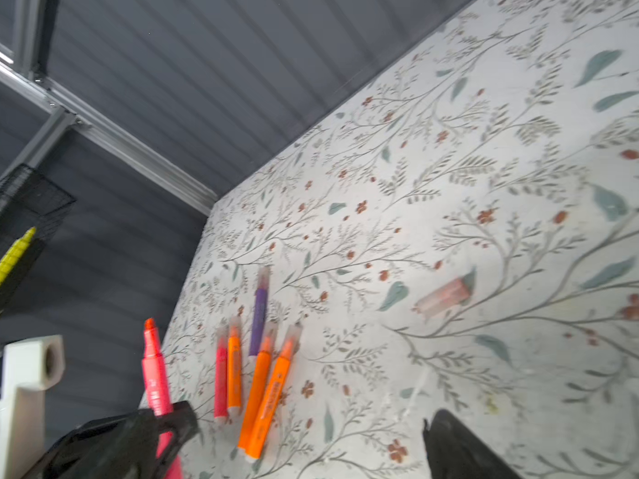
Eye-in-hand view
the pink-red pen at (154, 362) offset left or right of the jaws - 10.2 cm to the left
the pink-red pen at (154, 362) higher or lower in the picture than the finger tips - higher
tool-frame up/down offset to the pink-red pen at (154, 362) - 7.5 cm down
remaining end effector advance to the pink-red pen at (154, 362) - 10.1 cm
